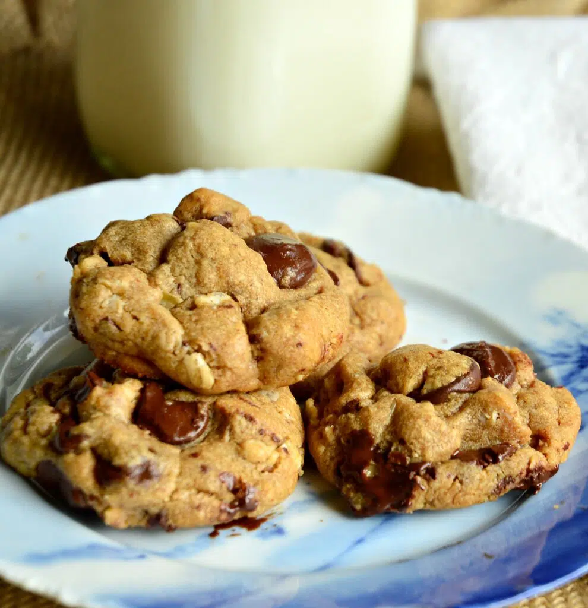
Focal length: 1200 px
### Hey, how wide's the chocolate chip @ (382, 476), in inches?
0.6 in

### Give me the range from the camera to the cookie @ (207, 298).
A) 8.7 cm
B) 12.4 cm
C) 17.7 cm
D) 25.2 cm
D)

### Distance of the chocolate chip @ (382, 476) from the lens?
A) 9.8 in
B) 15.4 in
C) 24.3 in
A)

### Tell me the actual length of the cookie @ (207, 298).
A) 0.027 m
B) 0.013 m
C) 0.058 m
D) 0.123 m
C)

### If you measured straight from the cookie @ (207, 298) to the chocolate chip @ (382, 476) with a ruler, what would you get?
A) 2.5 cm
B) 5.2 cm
B)

